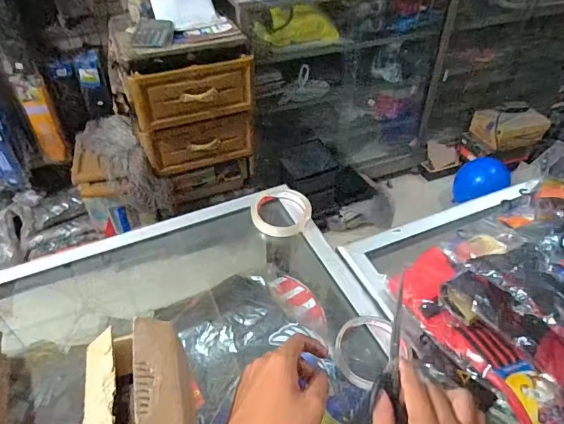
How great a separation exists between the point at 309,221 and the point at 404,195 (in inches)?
66.14

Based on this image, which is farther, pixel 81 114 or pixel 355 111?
pixel 355 111

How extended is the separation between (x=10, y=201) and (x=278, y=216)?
149.5cm

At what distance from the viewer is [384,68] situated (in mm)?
1888

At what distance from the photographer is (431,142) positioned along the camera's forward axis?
236.1 centimetres

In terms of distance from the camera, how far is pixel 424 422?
1.178 ft

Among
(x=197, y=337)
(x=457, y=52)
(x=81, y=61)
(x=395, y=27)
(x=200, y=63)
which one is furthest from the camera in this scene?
(x=457, y=52)

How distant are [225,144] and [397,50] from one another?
0.91 m

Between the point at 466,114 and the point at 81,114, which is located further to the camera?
the point at 466,114

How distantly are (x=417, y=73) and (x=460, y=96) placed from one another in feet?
1.62

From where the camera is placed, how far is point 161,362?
1.242ft

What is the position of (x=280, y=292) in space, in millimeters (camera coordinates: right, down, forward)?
(-3, 129, 663)

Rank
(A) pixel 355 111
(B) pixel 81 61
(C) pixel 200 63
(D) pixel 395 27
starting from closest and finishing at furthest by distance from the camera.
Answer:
(C) pixel 200 63 → (B) pixel 81 61 → (D) pixel 395 27 → (A) pixel 355 111

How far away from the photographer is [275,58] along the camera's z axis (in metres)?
1.67

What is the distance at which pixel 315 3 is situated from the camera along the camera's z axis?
1.61 meters

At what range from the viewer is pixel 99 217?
1.64 meters

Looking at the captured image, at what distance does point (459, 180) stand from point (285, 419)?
193.5cm

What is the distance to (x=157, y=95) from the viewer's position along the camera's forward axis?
1364 millimetres

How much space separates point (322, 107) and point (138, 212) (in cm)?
92.2

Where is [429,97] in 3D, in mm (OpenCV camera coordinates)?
(727, -563, 2034)

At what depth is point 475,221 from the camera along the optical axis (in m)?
0.63

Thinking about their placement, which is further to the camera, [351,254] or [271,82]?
[271,82]

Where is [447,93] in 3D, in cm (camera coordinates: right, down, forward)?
(92.2, -66.2, 230.6)
